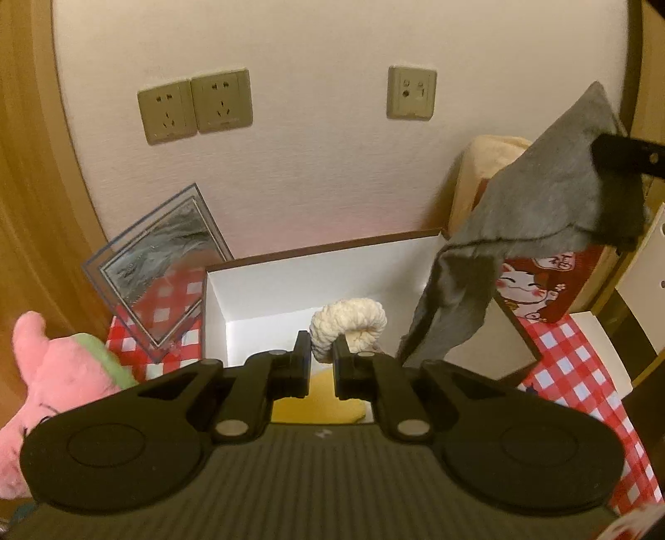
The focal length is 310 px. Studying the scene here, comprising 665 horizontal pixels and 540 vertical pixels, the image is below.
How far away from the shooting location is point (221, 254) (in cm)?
48.7

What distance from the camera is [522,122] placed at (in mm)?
488

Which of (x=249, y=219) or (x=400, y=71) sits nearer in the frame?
(x=400, y=71)

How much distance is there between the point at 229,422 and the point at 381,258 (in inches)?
15.63

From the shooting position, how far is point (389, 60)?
0.394 meters

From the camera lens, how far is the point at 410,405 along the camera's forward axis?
0.218 ft

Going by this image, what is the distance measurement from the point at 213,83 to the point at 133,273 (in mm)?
287

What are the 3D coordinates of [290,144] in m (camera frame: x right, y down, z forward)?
(-0.050, -0.187, 0.457)

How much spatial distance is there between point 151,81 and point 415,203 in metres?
0.507

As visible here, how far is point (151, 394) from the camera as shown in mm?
69

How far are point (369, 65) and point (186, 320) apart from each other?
1.562 ft

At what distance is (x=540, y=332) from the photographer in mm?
411

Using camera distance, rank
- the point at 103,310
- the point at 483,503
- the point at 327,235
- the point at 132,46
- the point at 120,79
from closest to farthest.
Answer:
the point at 483,503
the point at 132,46
the point at 120,79
the point at 103,310
the point at 327,235

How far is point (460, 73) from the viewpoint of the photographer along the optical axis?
0.416 meters

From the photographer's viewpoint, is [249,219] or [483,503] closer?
[483,503]

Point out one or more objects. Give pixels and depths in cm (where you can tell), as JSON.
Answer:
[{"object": "red-and-white checked tabletop", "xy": [577, 374], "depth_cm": 34.2}, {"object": "cream scrunchie", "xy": [348, 322], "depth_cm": 13.6}, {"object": "pink plush toy", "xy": [53, 381]}, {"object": "open white box", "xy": [316, 287], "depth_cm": 44.4}]

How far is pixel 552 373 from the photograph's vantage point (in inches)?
13.92

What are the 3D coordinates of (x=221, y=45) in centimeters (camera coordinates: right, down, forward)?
(-14.1, -30.5, 33.7)
